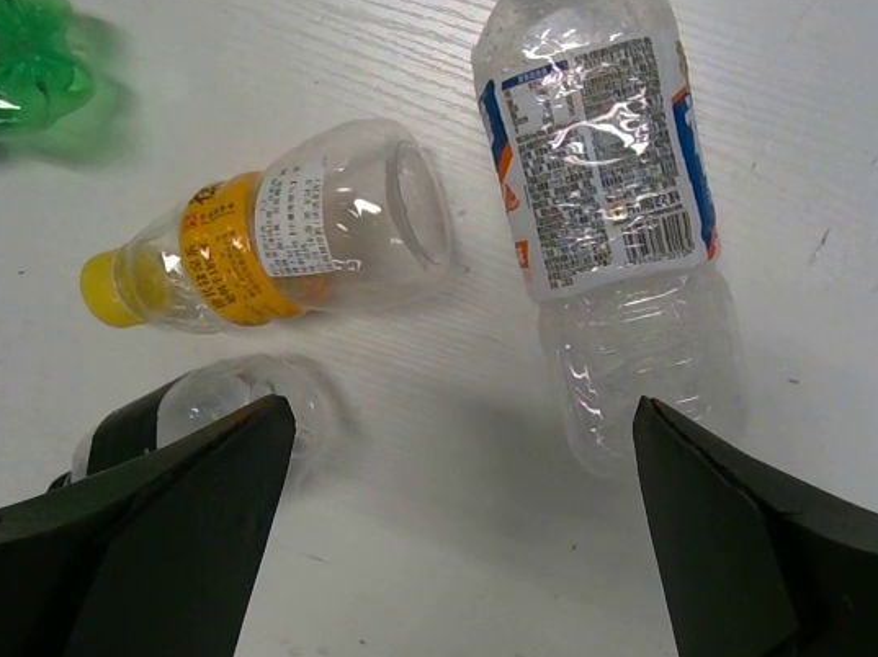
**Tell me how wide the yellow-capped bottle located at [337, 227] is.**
5 centimeters

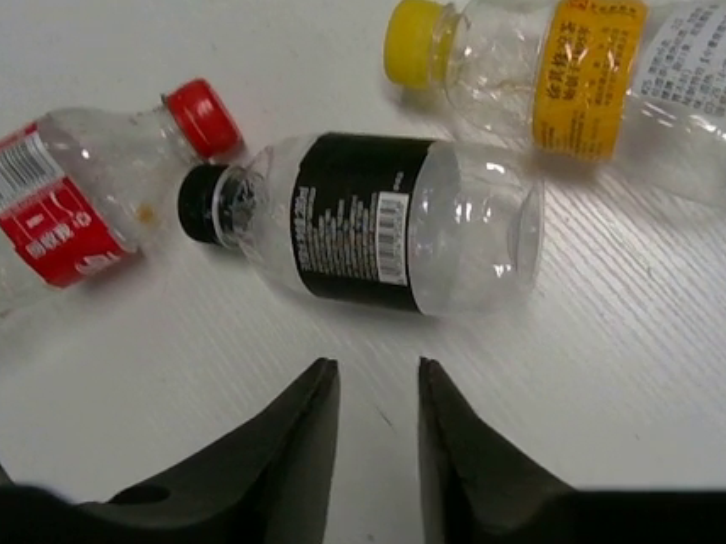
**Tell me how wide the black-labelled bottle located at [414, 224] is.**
6 centimeters

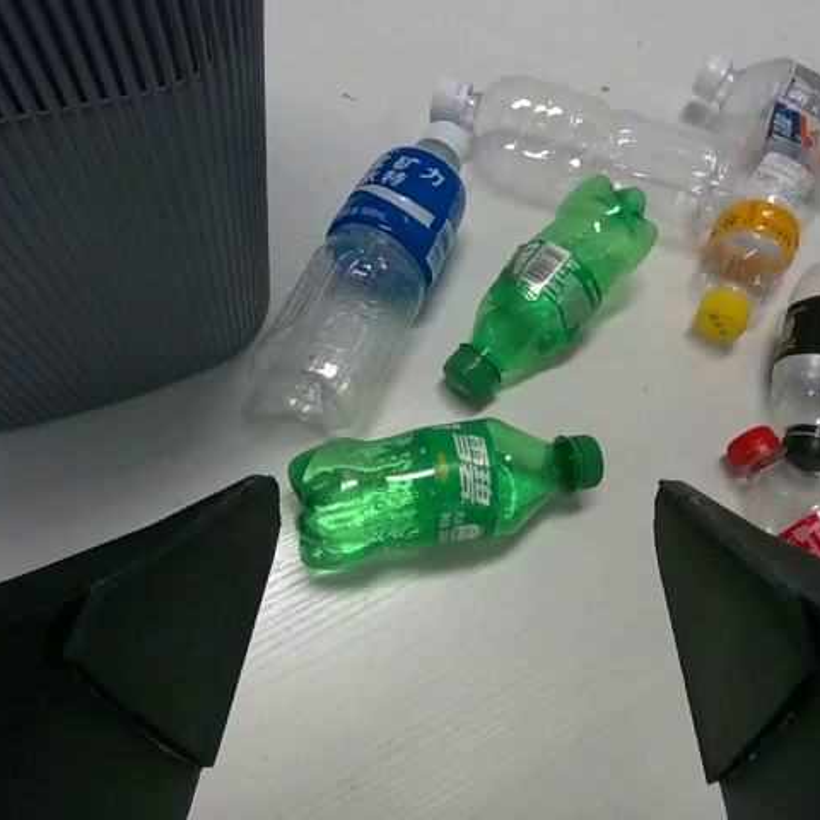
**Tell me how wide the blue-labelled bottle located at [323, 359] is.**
6 centimeters

